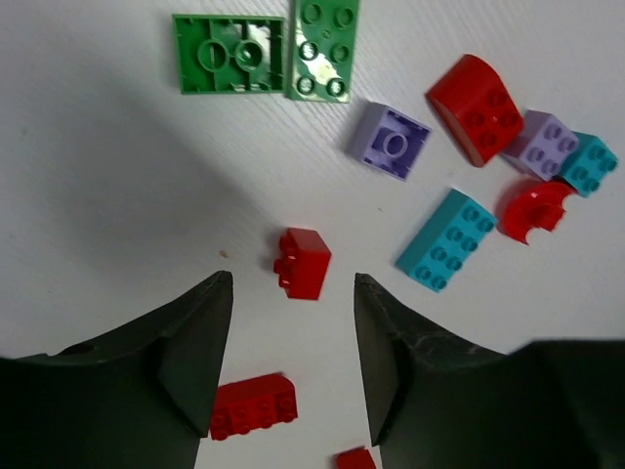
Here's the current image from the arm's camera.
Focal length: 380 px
find the forward offset of the red lego seen at 472,100 from the fingertips along the approach axis
In cm, please. No need to be exact. Answer: 11 cm.
Work out how far left or right the green lego seen at 229,54 is from the claw. In cm, please. No need to be exact. Answer: Left 3 cm.
how far do the fingers have to go forward to get to the green lego seen at 229,54
In cm, please. No need to be exact. Answer: 9 cm.
Distance between end-effector fingertips and the small red studded plastic brick seen at 257,403 in cm? No need to be exact. Answer: 16 cm.
